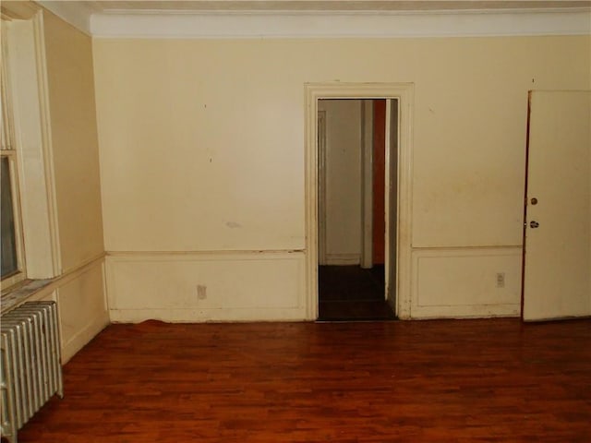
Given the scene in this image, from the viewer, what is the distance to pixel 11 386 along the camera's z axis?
2.47 m

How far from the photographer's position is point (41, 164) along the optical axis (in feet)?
10.7

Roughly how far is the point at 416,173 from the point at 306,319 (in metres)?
1.64

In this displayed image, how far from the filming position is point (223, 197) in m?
4.29

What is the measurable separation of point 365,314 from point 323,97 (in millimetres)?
2043

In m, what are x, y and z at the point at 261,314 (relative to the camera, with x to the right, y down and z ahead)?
(-0.31, 0.84, 4.42)

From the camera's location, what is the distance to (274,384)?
322 cm

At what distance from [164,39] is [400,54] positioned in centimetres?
201

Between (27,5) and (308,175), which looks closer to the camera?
(27,5)

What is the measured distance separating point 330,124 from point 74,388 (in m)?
4.52

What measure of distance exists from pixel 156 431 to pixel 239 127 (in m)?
2.52

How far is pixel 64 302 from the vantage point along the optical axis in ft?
11.7

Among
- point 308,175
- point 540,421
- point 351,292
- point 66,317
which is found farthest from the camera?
point 351,292

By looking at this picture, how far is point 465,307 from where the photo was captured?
4.43m

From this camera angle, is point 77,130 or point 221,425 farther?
point 77,130

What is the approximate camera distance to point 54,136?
3.41 meters

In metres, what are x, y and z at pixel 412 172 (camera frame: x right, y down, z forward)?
(1.03, -0.44, 4.29)

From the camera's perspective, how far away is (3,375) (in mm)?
2428

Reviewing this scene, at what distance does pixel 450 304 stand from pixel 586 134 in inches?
73.7

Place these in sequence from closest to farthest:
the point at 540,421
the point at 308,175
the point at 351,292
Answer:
the point at 540,421, the point at 308,175, the point at 351,292

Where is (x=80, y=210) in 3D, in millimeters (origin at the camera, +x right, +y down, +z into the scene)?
(-1692, -84, 3826)

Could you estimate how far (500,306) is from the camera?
4.45 m

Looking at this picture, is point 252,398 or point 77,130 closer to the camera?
point 252,398
